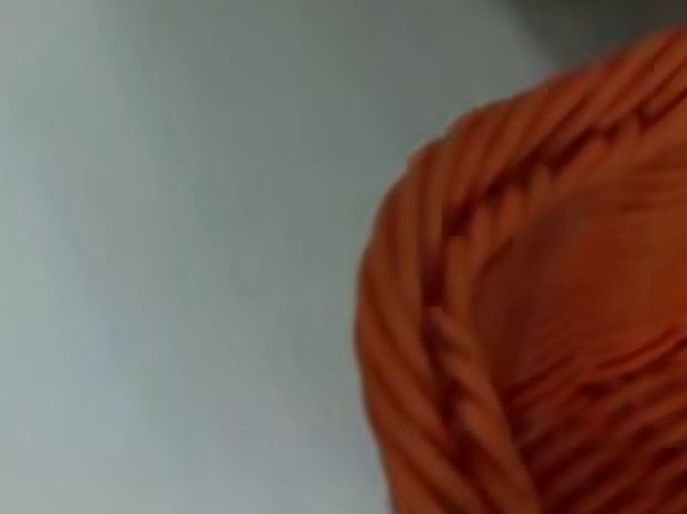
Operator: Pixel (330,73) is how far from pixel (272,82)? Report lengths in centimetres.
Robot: 1.3 cm
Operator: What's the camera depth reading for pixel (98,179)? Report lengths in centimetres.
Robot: 27.2 cm
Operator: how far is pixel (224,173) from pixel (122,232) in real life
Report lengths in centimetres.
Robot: 2.5 cm
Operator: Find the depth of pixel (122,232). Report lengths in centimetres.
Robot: 26.8 cm
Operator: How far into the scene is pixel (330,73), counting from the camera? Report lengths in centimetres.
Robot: 28.9 cm
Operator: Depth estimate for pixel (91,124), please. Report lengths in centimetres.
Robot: 27.5 cm
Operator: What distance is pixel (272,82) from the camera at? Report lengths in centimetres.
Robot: 28.6 cm
